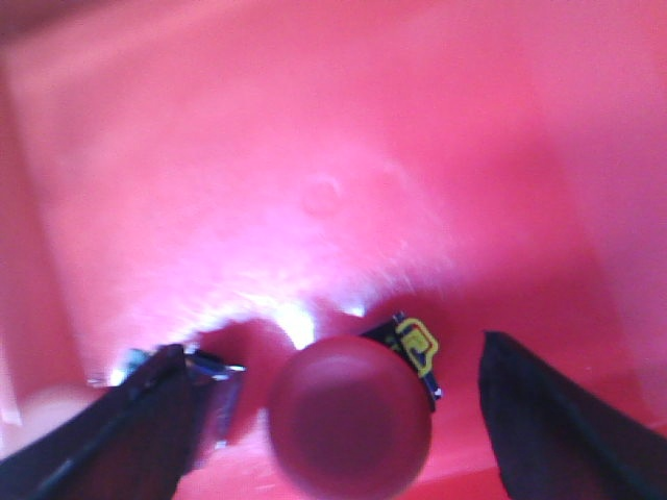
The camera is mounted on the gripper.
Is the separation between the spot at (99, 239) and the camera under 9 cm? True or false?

false

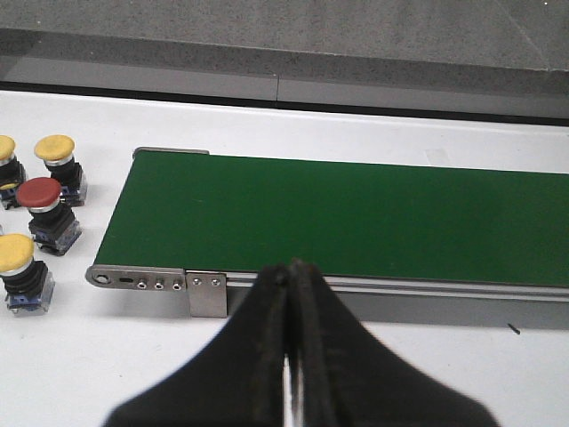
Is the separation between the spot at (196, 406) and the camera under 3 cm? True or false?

false

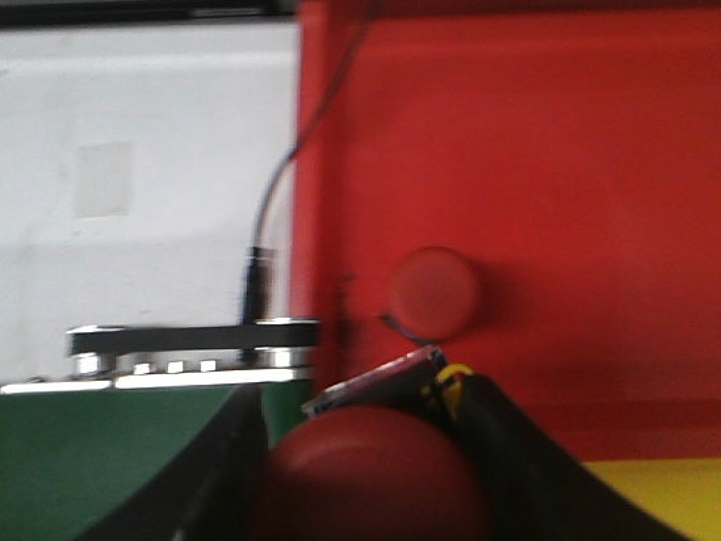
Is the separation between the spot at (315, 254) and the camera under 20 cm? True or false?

false

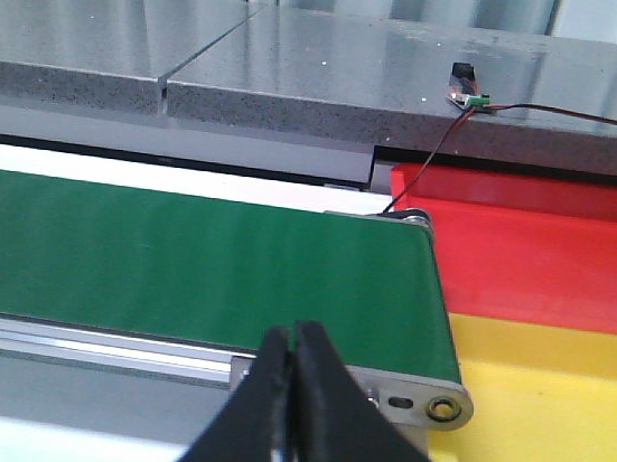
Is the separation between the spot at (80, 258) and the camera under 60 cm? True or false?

true

